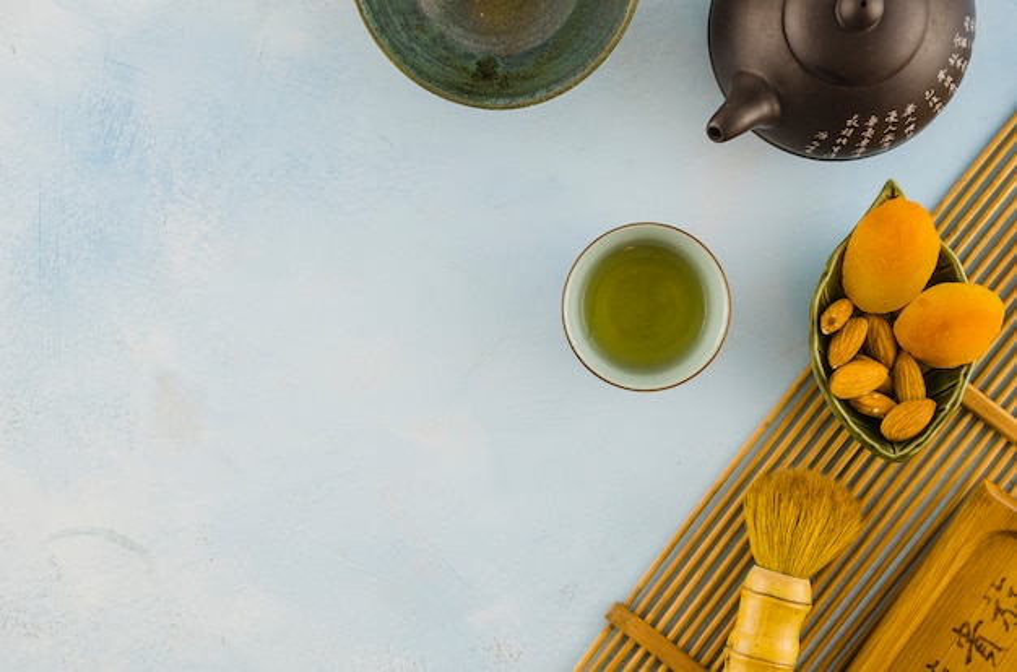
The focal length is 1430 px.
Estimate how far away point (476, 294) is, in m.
0.58
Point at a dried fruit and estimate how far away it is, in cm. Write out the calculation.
Location: (889, 255)
Edges: (863, 310), (917, 203)
Apparent size = √((917 − 863)² + (310 − 203)²) = 120 px
True size ≈ 4.3 cm
Distance = focal length × true size / apparent size = 1430 × 4.3 / 120 = 51.2 cm
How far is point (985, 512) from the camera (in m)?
0.54
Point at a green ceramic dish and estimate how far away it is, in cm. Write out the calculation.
Location: (936, 379)
Edges: (884, 187), (900, 460)
Apparent size = √((900 − 884)² + (460 − 187)²) = 273 px
True size ≈ 10.3 cm
Distance = focal length × true size / apparent size = 1430 × 10.3 / 273 = 54.0 cm
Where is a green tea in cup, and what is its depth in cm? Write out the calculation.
Location: (645, 307)
Edges: (579, 356), (712, 257)
Apparent size = √((712 − 579)² + (356 − 257)²) = 166 px
True size ≈ 6.5 cm
Distance = focal length × true size / apparent size = 1430 × 6.5 / 166 = 56.0 cm
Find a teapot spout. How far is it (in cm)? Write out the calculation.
Location: (744, 107)
Edges: (710, 138), (769, 85)
Apparent size = √((769 − 710)² + (138 − 85)²) = 79 px
True size ≈ 2.8 cm
Distance = focal length × true size / apparent size = 1430 × 2.8 / 79 = 50.7 cm
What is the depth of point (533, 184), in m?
0.57
